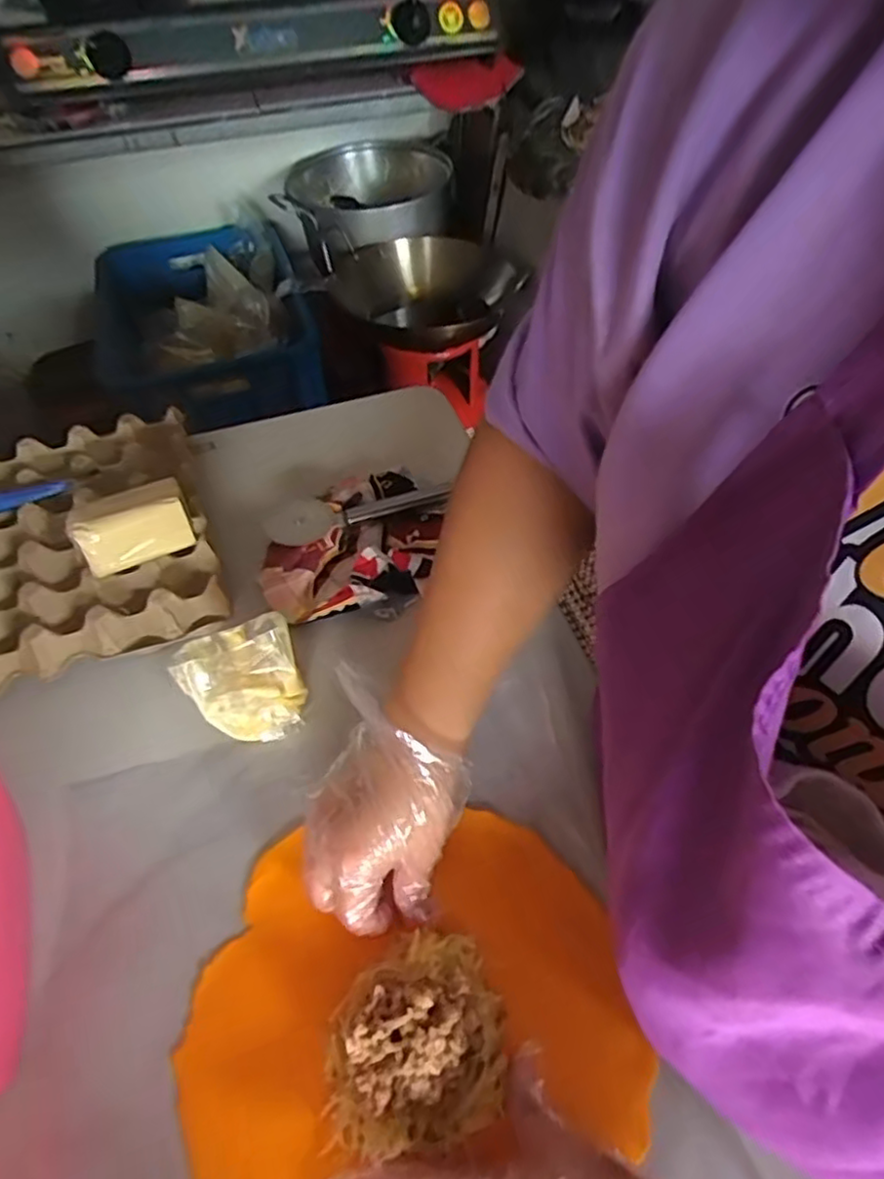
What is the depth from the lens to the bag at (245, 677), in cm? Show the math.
Opposite edges: (167, 669), (289, 628)
True span across the line of sight ≈ 9.3 cm
Apparent span = sqrt((289 - 167)^2 + (669 - 628)^2) = 129 px
Focal length ≈ 670 px
Depth = focal length * true span / apparent span = 670 * 9.3 / 129 = 48.3 cm
